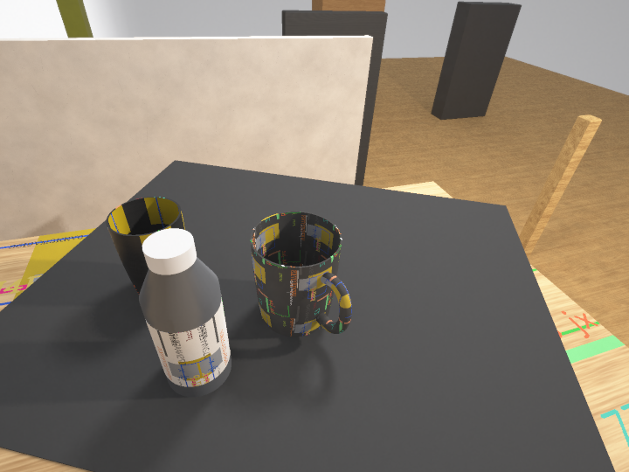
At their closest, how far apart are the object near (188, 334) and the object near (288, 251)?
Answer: 38 mm
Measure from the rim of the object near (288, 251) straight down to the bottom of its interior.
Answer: 84 mm
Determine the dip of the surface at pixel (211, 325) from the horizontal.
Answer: 90 degrees
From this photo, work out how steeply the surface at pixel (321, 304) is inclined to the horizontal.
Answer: 86 degrees
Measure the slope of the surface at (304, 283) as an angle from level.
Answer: 89 degrees
